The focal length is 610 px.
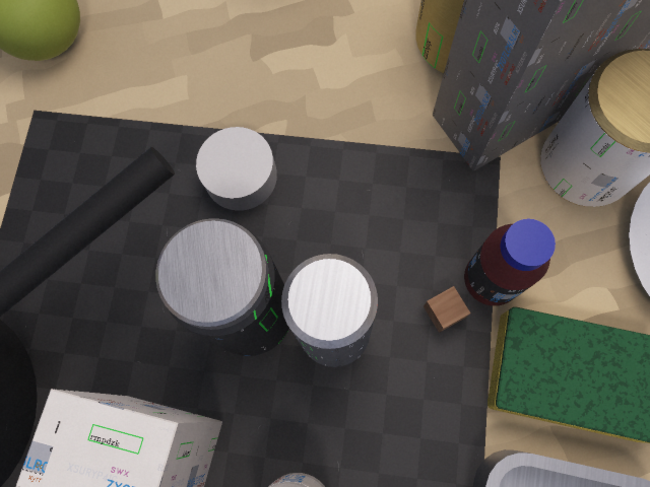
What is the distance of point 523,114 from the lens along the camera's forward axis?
1.390ft

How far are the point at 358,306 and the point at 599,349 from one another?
0.644ft

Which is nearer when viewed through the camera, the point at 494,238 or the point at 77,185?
the point at 494,238

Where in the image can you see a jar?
(222, 286)

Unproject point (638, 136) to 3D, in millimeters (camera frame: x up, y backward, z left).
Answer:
(66, -376, -194)

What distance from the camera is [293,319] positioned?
32.8cm

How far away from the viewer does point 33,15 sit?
1.557 ft

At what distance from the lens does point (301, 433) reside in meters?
0.44

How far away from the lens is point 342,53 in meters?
0.53

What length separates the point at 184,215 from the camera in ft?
1.60

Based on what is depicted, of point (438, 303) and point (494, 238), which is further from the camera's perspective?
point (438, 303)

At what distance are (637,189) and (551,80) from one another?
14.9 cm

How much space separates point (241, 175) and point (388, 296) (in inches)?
5.76

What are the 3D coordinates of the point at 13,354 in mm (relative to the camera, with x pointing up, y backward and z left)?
(-80, -439, 225)

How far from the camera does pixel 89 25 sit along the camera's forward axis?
54.2 centimetres

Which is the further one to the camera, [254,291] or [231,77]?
[231,77]

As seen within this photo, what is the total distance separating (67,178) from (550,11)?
0.39 m

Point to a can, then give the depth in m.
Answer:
[330, 307], 0.329 m

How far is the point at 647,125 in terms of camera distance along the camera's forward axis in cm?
37.8

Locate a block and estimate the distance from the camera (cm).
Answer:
[446, 308], 43.8 cm
